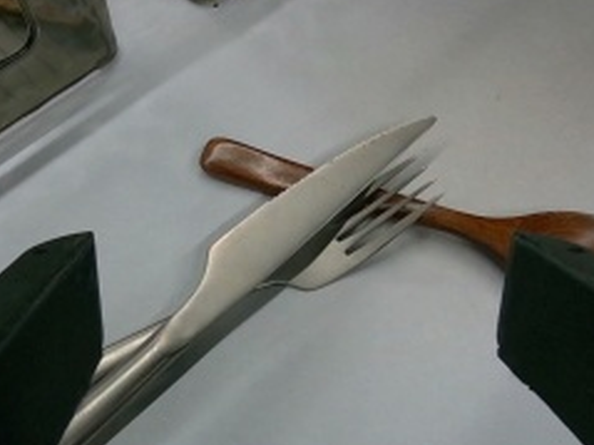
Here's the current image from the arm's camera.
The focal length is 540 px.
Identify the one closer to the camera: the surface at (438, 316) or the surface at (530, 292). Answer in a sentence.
From the camera's viewpoint, the closer of the surface at (438, 316) and the surface at (530, 292) is the surface at (530, 292).
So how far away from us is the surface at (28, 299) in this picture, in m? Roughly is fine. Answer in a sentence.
The surface at (28, 299) appears at a camera distance of 0.07m.
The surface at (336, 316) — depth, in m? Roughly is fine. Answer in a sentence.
The camera is separated from the surface at (336, 316) by 0.19m.
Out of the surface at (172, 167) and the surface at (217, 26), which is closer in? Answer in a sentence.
Between the surface at (172, 167) and the surface at (217, 26), the lens is nearest to the surface at (172, 167).
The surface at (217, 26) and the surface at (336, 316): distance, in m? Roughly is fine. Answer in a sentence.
A straight line from the surface at (217, 26) to the surface at (336, 316) would be 0.14m long.
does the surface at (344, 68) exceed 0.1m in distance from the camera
Yep.
